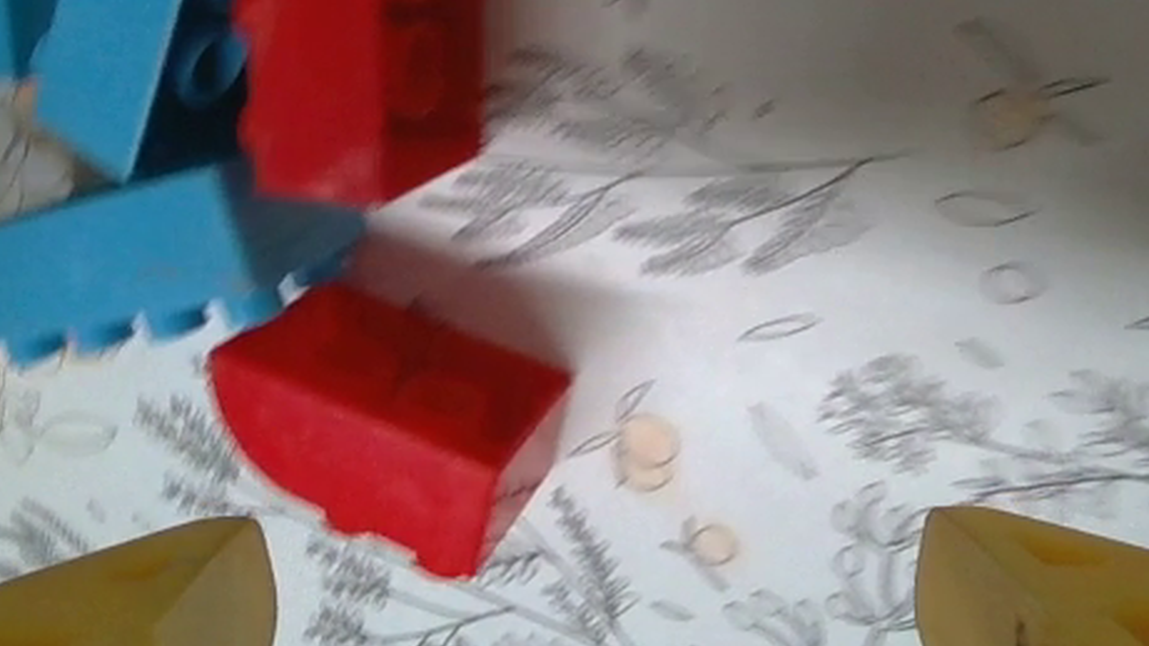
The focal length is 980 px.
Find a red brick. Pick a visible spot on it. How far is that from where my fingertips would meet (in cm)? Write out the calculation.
Where the fingertips would meet: at (595, 557), depth ~ 9.3 cm
Red brick: at (395, 422), depth ~ 13.6 cm
Ahead = object depth - fingertip depth = 13.6 - 9.3 = 4.3 cm
Right of the fingertips ~ -2.7 cm
Down from the fingertips ~ -0.3 cm
Distance = sqrt(ahead**2 + right**2 + down**2) = sqrt(4.3**2 + (-2.7)**2 + (-0.3)**2) = 5.1 cm
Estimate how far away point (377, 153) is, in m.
0.124
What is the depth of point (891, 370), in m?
0.142
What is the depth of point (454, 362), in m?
0.156
